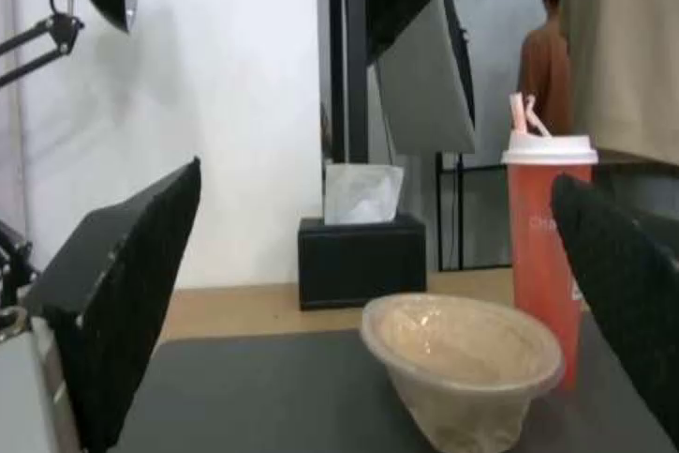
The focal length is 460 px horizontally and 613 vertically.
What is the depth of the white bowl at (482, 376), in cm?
44.3
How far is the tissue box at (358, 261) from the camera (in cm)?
69.4
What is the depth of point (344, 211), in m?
0.728
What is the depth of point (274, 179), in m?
0.834
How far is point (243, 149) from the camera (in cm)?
83.0
